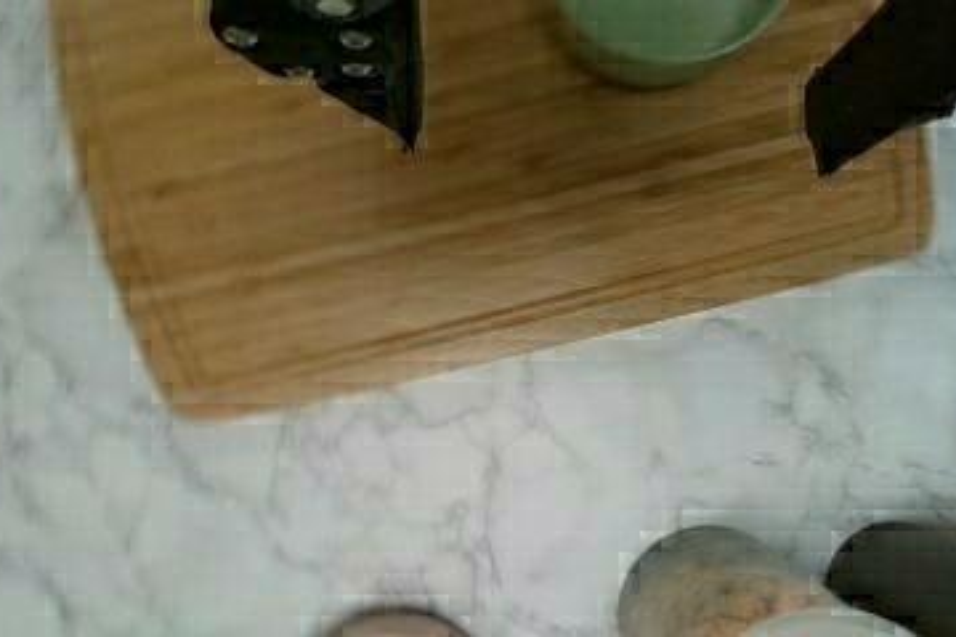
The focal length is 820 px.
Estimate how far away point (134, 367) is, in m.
0.43
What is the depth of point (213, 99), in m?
0.43
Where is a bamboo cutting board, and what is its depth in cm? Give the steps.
Pixel: (338, 266)
Endpoints: (94, 209), (928, 209)
Size in the image = 928 - 94 = 834 px
True size ≈ 42.8 cm
Distance from the camera = focal length × true size / size in the image = 820 × 42.8 / 834 = 42.1 cm
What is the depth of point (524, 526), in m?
0.43
